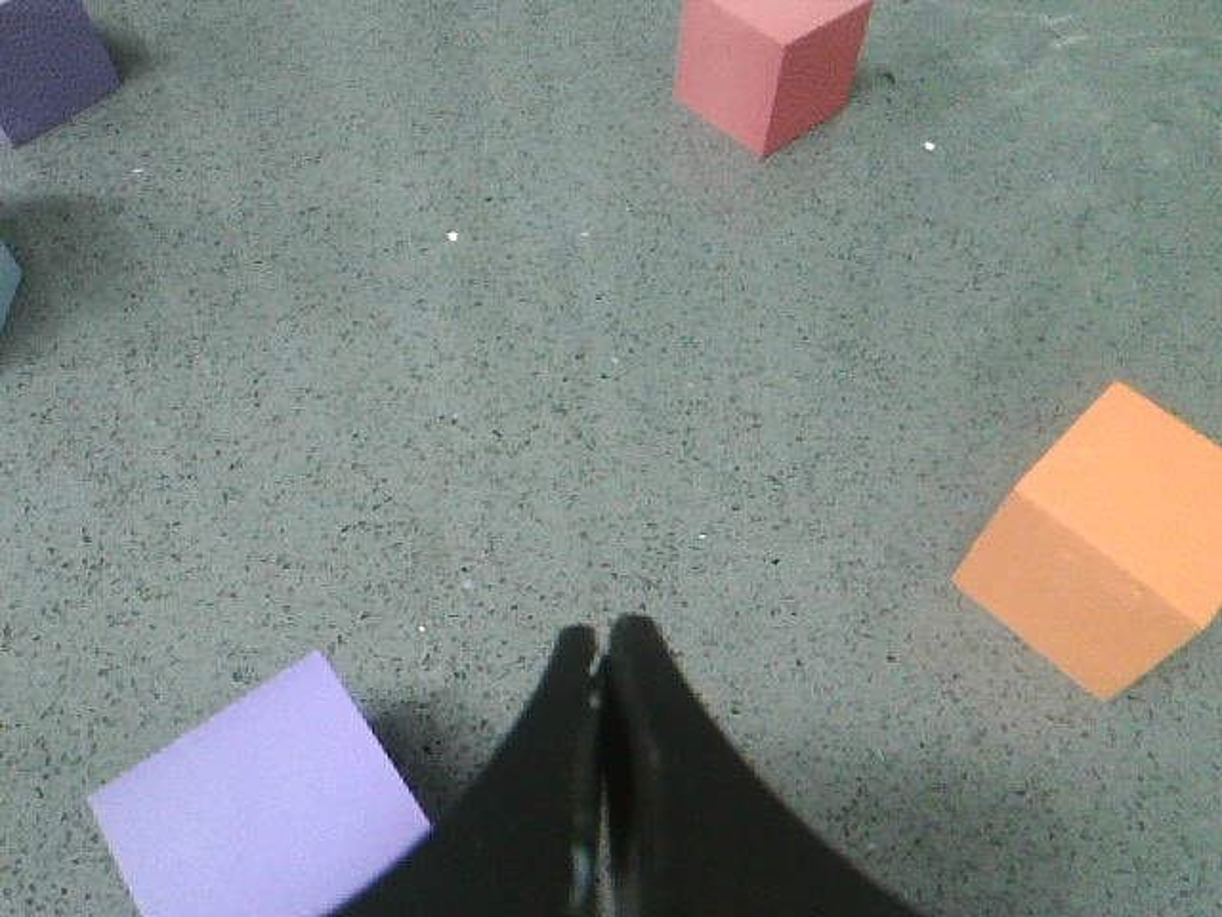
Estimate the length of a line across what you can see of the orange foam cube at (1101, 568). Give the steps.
Real size ≈ 8.2 cm
Opposite edges: (1038, 648), (1204, 438)
Apparent size = √((1204 - 1038)² + (648 - 438)²) = 268 px
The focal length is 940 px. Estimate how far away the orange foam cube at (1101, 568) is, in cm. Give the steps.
Depth = focal length × real size / apparent size = 940 × 8.2 / 268 = 28.8 cm
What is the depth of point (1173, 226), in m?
0.432
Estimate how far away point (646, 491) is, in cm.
34.4
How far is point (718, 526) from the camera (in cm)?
33.6
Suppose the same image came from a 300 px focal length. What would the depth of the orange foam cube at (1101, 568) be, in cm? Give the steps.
Depth = focal length × real size / apparent size = 300 × 8.2 / 268 = 9.2 cm
